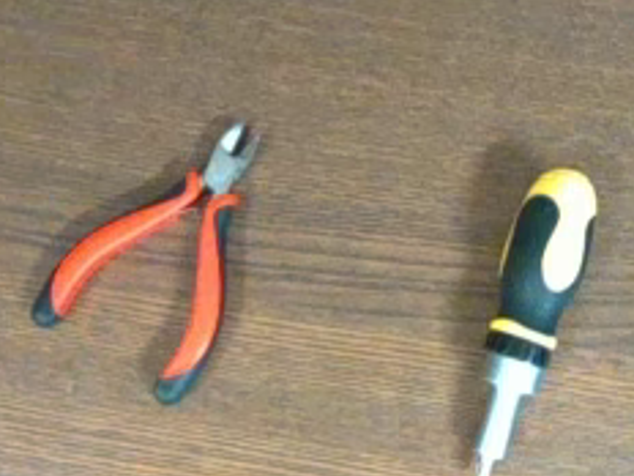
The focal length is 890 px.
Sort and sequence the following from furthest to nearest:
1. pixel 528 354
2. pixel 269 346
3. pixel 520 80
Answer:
pixel 520 80 → pixel 269 346 → pixel 528 354

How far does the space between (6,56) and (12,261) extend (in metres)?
0.088

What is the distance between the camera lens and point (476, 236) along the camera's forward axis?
1.166ft

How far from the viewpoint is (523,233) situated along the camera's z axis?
331 mm

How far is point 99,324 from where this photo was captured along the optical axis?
13.62 inches

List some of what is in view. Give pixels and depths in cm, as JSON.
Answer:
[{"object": "screwdriver", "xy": [536, 313], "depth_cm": 32.4}]

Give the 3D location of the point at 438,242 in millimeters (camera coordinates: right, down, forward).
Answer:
(48, 1, 355)

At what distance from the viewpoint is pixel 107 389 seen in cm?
34.1

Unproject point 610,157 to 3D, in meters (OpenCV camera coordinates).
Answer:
(0.120, -0.033, 0.363)

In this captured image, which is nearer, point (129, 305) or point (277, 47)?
point (129, 305)

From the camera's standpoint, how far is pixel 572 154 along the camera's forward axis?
36.3 cm

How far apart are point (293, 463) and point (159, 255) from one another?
0.309 ft

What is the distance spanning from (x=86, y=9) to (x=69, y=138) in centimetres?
5.8

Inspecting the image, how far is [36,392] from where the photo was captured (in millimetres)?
340

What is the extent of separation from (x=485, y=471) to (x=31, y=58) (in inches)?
9.62

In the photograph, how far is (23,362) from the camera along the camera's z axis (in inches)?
13.48

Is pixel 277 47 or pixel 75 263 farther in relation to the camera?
pixel 277 47

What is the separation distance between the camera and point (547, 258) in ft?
1.063
